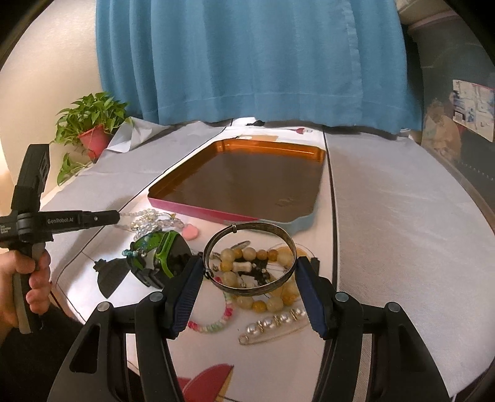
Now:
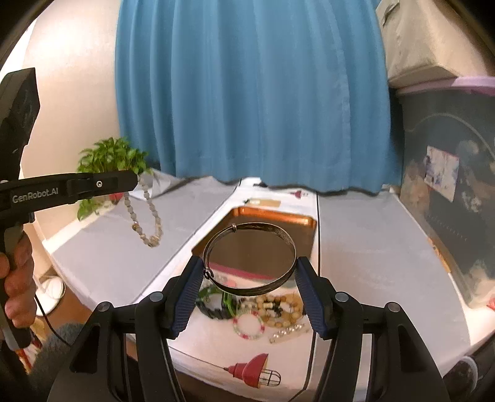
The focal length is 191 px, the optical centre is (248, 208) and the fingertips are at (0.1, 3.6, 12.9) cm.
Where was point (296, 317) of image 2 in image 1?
[294, 293]
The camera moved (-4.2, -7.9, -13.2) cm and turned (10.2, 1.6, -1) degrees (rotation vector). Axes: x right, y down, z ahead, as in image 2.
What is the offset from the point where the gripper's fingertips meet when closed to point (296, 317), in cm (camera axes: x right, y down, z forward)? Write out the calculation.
Same point in image 1: (294, 293)
Lens distortion: too large to triangulate
Estimated depth ~ 26.1 cm
Right of the camera ~ 7.8 cm
Down from the camera ~ 17.3 cm
From the fingertips = (right, down, depth) - fingertips = (7.8, 17.3, 26.1) - (0.1, 3.6, 12.9) = (7.7, 13.7, 13.2) cm
Between the fingers? no
